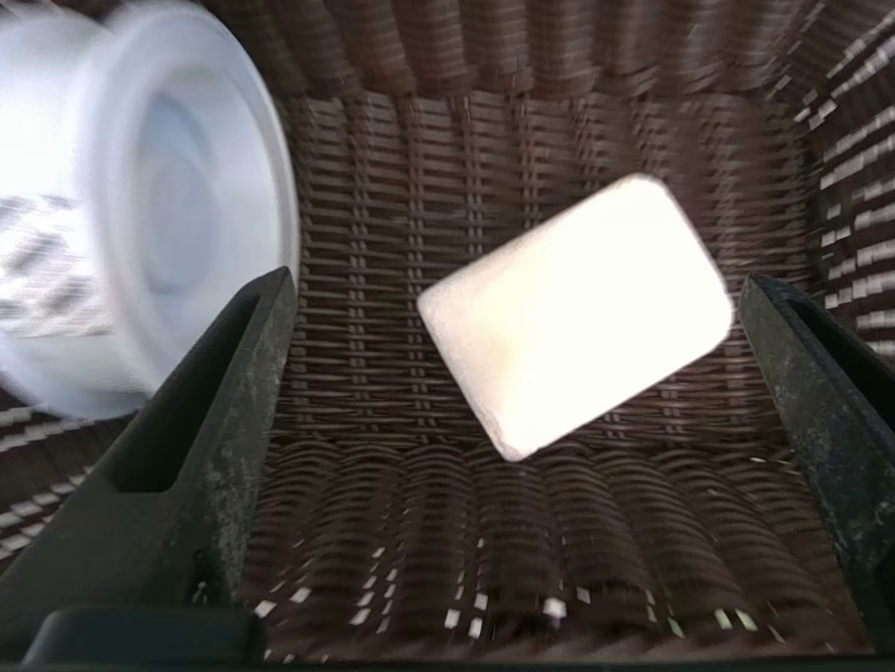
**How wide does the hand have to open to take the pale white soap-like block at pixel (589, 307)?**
6.0 cm

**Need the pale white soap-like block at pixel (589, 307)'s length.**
8.6 cm

